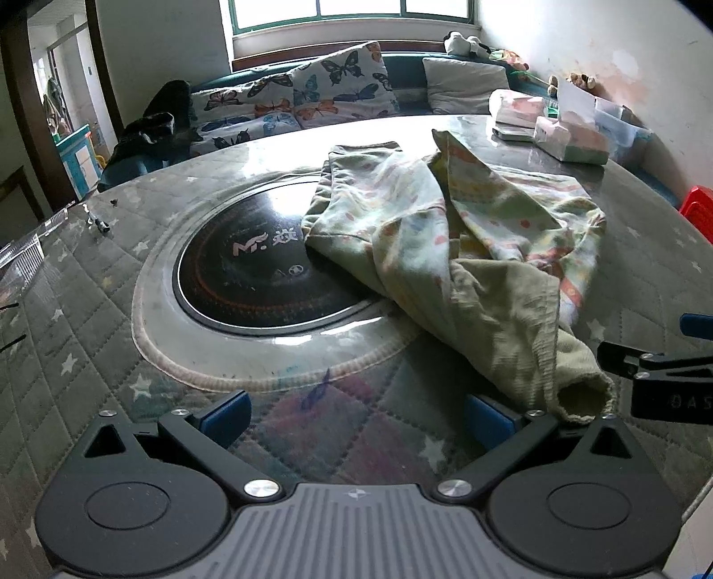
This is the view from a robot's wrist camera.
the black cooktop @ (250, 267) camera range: 28.2 centimetres
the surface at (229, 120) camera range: 148.5 centimetres
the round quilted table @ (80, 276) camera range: 29.8 centimetres
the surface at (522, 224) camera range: 27.6 centimetres
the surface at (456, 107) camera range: 164.8 centimetres
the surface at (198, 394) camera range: 19.5 centimetres
